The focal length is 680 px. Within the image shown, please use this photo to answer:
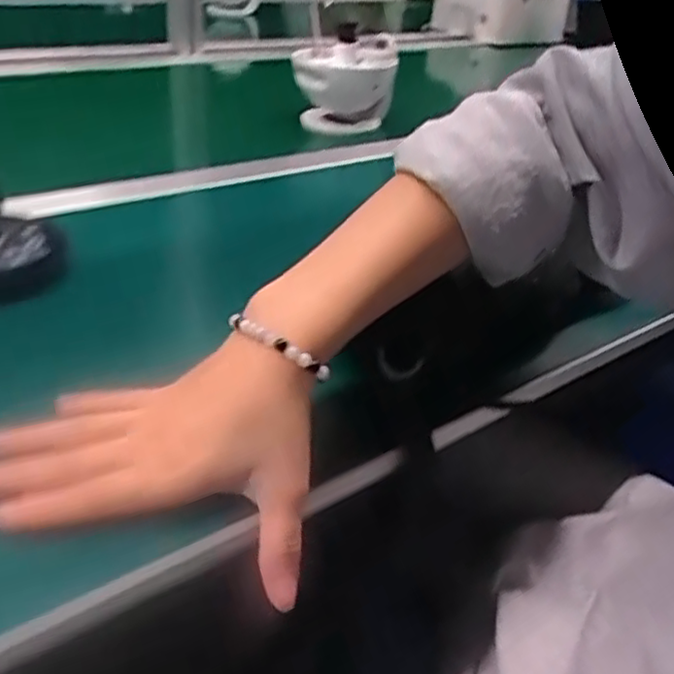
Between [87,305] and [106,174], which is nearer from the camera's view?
[87,305]

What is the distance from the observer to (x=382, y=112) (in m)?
0.827

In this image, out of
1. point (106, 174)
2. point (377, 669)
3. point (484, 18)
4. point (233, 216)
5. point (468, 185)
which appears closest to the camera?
point (468, 185)

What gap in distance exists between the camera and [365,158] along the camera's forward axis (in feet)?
2.259

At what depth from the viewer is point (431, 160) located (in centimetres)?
33.9

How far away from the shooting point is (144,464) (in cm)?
29.3

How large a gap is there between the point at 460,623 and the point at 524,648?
31.1 cm

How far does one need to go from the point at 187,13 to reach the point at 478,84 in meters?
0.624

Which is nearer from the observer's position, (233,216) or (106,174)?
(233,216)

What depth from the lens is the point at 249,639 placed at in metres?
0.659

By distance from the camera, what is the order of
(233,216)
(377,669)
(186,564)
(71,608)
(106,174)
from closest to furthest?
(71,608), (186,564), (233,216), (377,669), (106,174)

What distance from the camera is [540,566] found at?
44.7cm

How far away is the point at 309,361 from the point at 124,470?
9.2cm

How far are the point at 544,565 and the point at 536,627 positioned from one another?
44 millimetres

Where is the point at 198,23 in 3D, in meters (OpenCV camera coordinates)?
(-0.254, -0.574, 1.245)

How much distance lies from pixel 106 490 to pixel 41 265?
19.5 centimetres

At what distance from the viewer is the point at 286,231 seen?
633 mm

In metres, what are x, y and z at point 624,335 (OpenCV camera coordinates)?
(0.194, -0.001, 0.458)

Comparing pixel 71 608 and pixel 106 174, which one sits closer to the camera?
pixel 71 608

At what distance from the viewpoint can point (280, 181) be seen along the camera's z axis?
25.06 inches

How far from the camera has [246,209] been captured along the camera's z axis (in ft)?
1.979

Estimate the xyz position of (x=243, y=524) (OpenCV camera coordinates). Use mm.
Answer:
(-41, 83, 298)

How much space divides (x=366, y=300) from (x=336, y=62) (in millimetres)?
567
